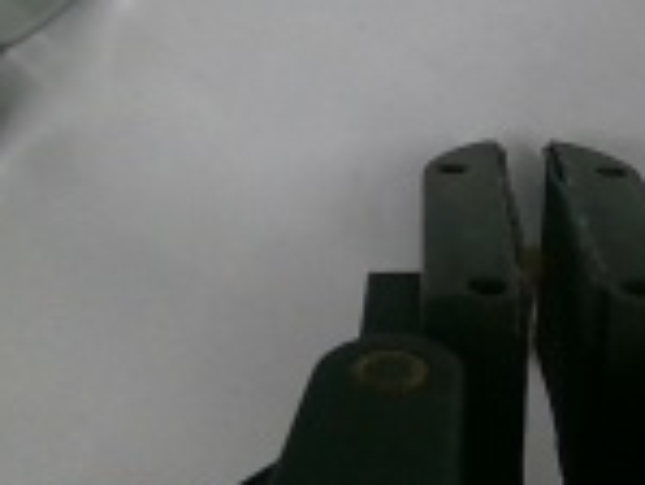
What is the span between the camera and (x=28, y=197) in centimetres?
11.7

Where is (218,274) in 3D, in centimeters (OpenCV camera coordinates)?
(-1.2, 0.4, 11.5)

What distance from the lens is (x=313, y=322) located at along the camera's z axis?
0.375ft

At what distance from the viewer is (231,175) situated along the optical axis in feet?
0.369

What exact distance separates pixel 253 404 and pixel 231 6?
48mm

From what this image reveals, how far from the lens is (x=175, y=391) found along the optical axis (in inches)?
4.67

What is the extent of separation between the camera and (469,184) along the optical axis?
8.7 cm

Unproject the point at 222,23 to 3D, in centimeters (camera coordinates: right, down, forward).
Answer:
(-1.1, -2.5, 10.9)

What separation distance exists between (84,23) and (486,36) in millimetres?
47

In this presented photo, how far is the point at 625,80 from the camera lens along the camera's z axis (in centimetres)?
10.3

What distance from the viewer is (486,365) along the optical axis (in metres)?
0.073

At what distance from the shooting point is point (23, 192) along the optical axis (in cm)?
11.7

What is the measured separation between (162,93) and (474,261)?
2.00 inches

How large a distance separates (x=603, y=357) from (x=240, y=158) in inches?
2.15

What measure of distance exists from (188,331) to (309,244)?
0.018 metres

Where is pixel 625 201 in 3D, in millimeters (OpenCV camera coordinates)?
(27, -4, 81)

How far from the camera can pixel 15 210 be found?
11.8cm

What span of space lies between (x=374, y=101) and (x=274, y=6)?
0.016 meters
